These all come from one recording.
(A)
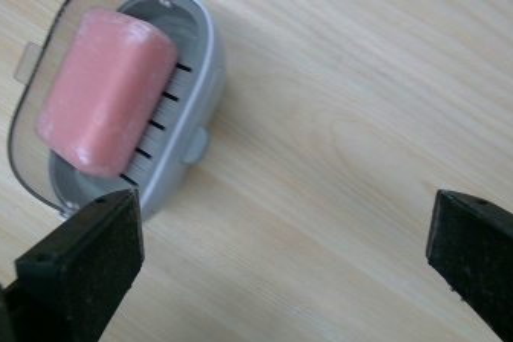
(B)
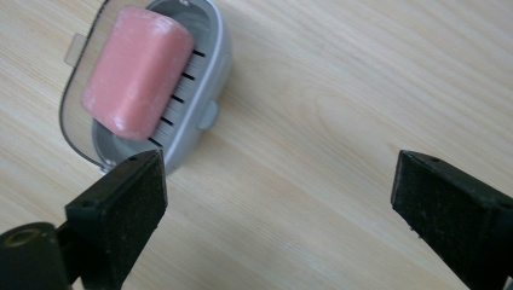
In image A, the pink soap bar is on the left.
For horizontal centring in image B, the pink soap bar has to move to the right.
